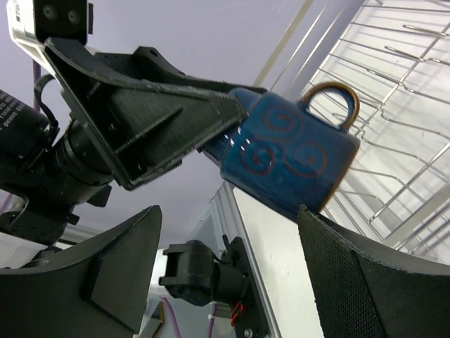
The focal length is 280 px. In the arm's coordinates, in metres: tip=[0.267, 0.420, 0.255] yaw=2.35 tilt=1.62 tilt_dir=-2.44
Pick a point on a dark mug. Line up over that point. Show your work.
Dark mug: pixel (290, 158)
Going straight down, the gripper lands: right of the picture
Error right in the picture ≈ 0.037 m, ignoring height (the point only appears left of the landing spot because of the viewpoint)
Error up in the picture ≈ 0.012 m
Picture right, in the arm's axes = (cos(yaw), sin(yaw)) = (cos(2.35), sin(2.35)) = (-0.703, 0.711)
Picture up, in the arm's axes = (-sin(yaw), cos(yaw)) = (-0.711, -0.703)
Move = error right × picture right + error up × picture up = 0.037 × (-0.703, 0.711) + 0.012 × (-0.711, -0.703) = (-0.035, 0.018) m
New position = tip + move = (0.267, 0.420) + (-0.035, 0.018) = (0.232, 0.438) m
Length of the move = √((-0.035)² + 0.018²) = 0.039 m
Lined up to begin with (within 0.02 m)? 0.039 ≥ 0.02, so no
